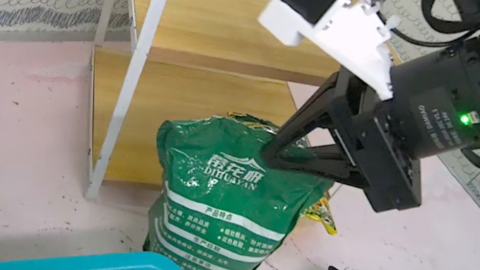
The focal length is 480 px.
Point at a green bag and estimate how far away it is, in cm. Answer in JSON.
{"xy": [226, 211], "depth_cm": 36.7}
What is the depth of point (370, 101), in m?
0.28
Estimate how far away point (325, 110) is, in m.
0.31
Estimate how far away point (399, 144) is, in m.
0.28
